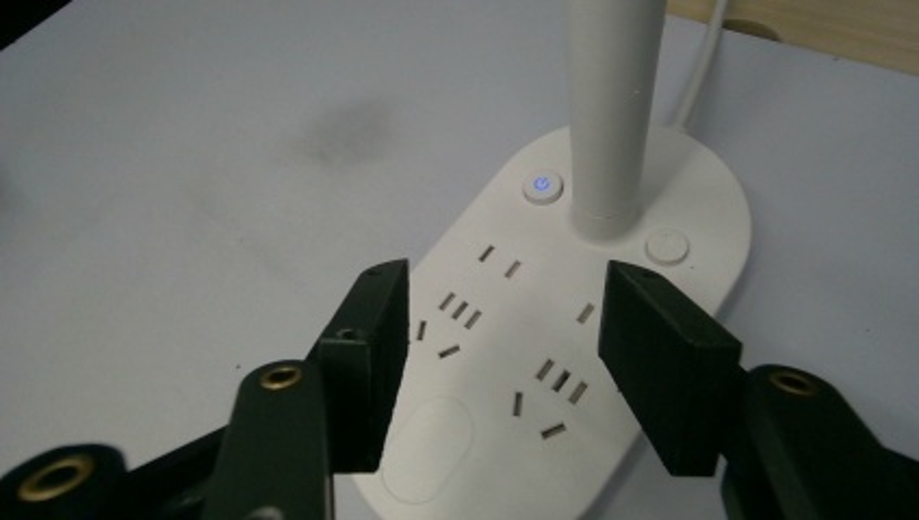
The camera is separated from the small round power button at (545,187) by 18.6 centimeters.
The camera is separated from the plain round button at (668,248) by 16.3 centimeters.
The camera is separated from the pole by 11.8 centimeters.
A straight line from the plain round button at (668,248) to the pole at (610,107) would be 6.7 centimeters long.
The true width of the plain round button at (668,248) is 1.4 centimeters.
